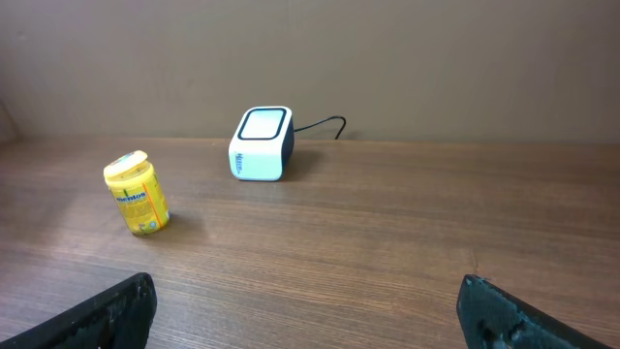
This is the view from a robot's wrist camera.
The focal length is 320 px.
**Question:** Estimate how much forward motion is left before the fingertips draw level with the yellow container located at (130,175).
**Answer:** That'd be 10.8 in.

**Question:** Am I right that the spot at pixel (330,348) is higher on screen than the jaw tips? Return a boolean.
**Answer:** False.

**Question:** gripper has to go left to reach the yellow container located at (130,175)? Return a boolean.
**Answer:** true

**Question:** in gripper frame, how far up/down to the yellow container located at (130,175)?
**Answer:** Go 3.6 in down.

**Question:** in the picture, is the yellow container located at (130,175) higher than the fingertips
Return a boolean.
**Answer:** True.

